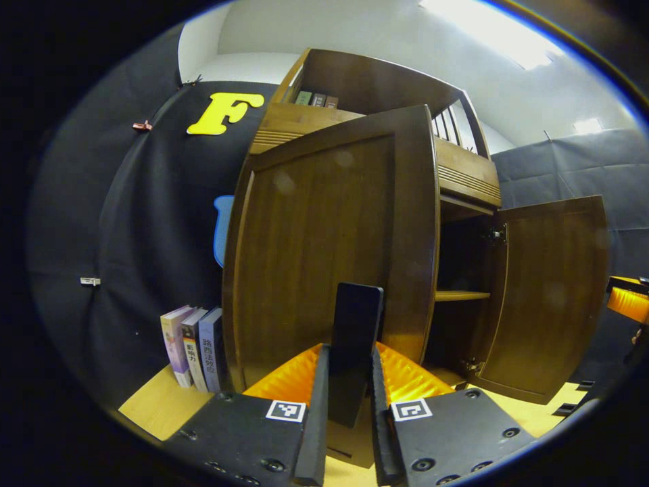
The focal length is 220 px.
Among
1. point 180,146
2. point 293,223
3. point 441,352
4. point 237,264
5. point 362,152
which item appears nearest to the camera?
point 362,152

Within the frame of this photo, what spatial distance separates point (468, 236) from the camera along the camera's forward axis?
1.602 ft

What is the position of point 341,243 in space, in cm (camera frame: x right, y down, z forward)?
(1.4, 0.0, 17.7)

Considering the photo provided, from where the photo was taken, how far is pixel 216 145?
2.220 feet

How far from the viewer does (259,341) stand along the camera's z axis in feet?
0.80

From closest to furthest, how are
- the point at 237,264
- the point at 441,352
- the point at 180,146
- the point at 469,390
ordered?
the point at 469,390 < the point at 237,264 < the point at 441,352 < the point at 180,146

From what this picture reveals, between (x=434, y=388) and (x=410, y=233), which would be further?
(x=410, y=233)

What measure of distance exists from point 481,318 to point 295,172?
20.95 inches

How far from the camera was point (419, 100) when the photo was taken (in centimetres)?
61.1

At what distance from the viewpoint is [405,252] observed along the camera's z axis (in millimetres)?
142

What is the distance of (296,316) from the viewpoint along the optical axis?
0.20 m

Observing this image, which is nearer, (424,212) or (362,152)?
(424,212)

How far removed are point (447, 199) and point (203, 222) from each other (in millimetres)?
712

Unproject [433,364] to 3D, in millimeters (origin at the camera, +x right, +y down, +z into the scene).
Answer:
(313, 407, 485)

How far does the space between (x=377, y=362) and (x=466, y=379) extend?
0.54 meters

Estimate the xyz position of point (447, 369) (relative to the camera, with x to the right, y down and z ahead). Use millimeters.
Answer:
(336, 405, 435)

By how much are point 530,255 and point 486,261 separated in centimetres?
12.8

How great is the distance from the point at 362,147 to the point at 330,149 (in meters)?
0.04

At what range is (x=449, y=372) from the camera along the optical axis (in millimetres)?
419

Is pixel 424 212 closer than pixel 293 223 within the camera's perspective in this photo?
Yes

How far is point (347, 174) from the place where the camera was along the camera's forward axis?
0.598 feet

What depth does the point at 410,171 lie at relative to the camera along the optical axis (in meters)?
0.14

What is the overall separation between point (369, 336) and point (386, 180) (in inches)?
5.00
